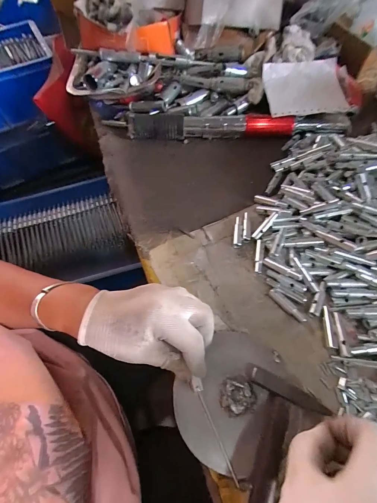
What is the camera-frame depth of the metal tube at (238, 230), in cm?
36.7
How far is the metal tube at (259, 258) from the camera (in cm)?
34.9
